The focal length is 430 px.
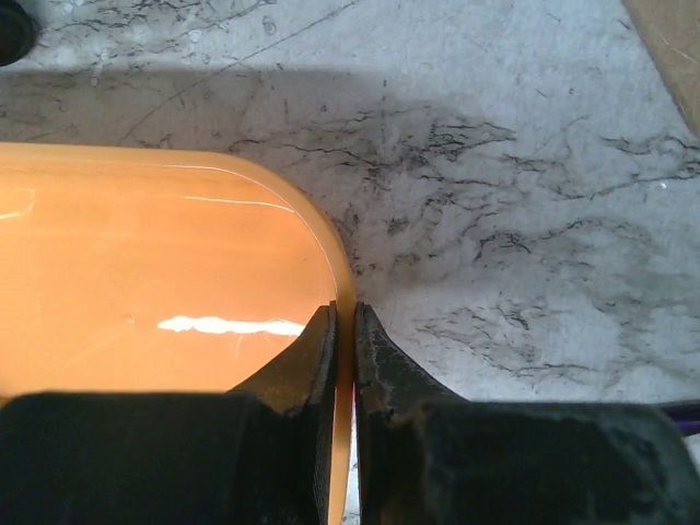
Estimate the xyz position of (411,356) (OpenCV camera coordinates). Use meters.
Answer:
(0.030, 0.046, 0.219)

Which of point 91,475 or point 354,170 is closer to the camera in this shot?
point 91,475

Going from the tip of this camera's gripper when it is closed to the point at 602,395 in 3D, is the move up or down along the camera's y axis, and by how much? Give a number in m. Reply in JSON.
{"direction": "down", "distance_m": 0.047}

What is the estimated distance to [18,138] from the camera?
0.717ft

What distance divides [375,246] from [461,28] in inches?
4.20

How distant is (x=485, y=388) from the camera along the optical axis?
0.22 meters

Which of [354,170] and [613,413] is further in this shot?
[354,170]

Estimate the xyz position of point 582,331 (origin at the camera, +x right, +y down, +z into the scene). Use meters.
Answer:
(0.113, 0.033, 0.209)

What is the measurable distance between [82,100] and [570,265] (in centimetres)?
25.4

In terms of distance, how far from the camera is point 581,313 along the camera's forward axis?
0.21m

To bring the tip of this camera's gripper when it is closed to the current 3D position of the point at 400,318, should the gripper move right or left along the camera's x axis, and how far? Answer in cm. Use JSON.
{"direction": "right", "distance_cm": 3.0}

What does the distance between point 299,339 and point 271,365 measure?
0.057 ft

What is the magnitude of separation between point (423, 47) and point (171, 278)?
0.516 feet

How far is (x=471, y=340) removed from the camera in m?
0.21

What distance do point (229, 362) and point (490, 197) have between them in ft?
0.48

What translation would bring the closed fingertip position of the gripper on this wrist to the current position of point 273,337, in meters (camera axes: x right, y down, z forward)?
(-0.031, 0.016, 0.050)

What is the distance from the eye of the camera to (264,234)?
0.620 feet

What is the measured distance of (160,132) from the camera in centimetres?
21.2

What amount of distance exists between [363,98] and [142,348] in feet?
0.52

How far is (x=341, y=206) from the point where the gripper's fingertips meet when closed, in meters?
0.08

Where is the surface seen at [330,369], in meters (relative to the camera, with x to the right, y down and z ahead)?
(-0.004, 0.022, 0.089)

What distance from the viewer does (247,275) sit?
0.636ft

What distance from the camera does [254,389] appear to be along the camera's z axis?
7.7cm

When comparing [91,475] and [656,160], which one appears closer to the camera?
[91,475]

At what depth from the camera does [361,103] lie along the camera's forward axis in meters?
0.20
